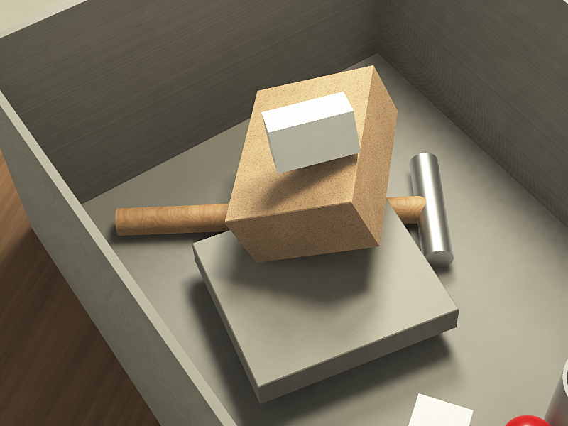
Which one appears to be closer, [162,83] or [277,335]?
[277,335]

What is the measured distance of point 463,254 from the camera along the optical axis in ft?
2.85

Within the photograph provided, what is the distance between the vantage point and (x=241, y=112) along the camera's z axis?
962 mm

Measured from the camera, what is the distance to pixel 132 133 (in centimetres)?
89.1

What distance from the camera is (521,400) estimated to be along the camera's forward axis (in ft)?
2.56

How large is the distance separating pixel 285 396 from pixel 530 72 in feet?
1.10

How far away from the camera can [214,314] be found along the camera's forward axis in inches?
33.00

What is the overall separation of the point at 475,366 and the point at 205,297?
0.767 feet

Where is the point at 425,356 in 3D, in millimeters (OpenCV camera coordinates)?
(116, 117, 807)

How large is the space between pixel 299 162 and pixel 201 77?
0.641 feet

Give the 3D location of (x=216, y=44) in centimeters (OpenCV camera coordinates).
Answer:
(-6.0, -15.0, 87.7)

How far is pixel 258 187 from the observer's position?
0.78 metres

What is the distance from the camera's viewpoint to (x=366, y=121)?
0.78 m

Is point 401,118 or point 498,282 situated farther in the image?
point 401,118

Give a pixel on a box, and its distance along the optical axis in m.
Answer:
(318, 191), 0.751 m

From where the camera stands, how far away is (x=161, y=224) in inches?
34.38

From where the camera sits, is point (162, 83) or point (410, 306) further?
point (162, 83)

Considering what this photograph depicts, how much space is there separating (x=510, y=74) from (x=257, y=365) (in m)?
0.33
